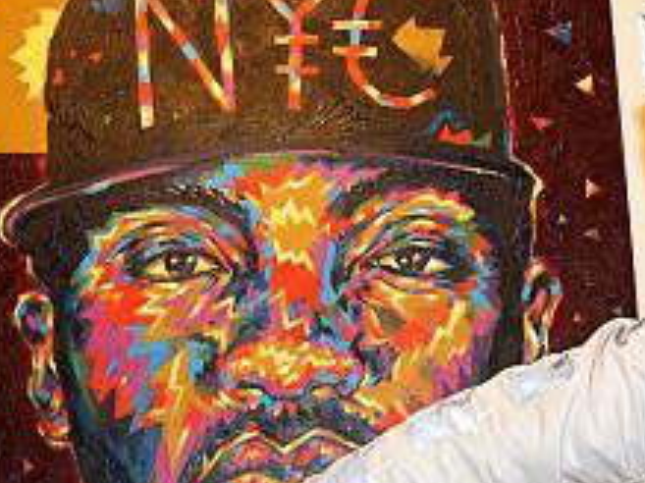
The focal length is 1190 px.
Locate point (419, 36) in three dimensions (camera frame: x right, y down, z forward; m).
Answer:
(0.12, -0.25, 1.50)

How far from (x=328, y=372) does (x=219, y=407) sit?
0.43 feet

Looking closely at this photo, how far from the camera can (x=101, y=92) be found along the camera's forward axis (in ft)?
4.94

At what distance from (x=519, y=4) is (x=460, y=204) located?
0.92ft

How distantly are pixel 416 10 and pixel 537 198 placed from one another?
0.95 ft

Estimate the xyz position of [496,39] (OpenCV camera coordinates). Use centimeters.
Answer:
(22, -25, 149)

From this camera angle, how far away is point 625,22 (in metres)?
1.54

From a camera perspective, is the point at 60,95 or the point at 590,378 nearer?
the point at 590,378

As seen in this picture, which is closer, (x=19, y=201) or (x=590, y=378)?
(x=590, y=378)

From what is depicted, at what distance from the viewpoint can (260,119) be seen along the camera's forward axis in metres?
1.47

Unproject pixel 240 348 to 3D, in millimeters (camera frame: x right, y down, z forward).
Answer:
(-94, 125, 1372)

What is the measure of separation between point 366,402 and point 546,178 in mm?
346

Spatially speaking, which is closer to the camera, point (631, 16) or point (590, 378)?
point (590, 378)

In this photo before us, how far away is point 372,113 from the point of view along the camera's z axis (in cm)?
146

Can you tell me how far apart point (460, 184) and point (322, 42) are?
0.25m

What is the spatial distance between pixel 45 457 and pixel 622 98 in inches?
32.5

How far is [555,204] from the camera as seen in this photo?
1410 millimetres

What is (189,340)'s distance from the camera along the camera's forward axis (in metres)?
1.38

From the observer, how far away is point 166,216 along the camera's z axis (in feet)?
4.71

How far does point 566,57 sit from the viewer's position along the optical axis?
1485mm

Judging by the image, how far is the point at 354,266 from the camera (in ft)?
4.57
